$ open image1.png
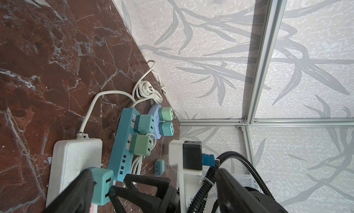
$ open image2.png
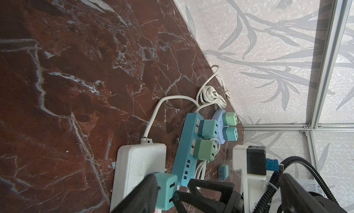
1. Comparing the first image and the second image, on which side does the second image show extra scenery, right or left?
left
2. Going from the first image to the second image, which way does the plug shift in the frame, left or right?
right
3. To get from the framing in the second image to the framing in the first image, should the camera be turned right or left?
right
